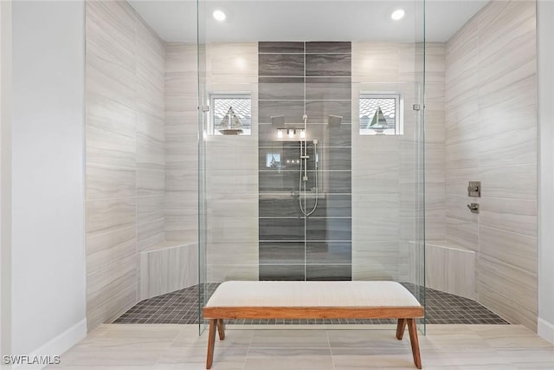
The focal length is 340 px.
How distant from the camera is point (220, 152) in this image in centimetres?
248

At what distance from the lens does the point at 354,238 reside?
100 inches

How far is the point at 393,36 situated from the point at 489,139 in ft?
3.95

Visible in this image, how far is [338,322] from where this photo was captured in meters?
2.49

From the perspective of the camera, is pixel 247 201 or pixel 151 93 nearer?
pixel 247 201

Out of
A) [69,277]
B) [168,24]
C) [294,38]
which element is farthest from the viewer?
[168,24]

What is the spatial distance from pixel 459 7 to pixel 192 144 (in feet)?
9.01

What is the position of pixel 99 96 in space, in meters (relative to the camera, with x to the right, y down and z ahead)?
(-1.31, -0.65, 2.53)

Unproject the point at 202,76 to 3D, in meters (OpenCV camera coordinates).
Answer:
(-0.52, -0.75, 2.36)

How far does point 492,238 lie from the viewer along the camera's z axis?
279cm

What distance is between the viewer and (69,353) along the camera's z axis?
210 centimetres

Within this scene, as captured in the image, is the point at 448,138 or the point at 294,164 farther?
the point at 448,138

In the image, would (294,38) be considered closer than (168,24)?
Yes

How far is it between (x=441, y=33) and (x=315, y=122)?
178 cm

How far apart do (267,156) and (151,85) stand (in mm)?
1617

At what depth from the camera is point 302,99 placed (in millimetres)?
2523

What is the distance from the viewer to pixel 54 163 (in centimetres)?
207

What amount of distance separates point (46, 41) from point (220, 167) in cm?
128

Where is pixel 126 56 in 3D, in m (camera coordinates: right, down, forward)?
(-1.28, -1.09, 2.91)

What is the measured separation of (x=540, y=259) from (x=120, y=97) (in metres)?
3.34

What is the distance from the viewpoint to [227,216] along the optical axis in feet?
8.21

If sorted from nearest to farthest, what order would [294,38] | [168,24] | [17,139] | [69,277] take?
[17,139] < [69,277] < [294,38] < [168,24]

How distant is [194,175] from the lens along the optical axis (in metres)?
3.62
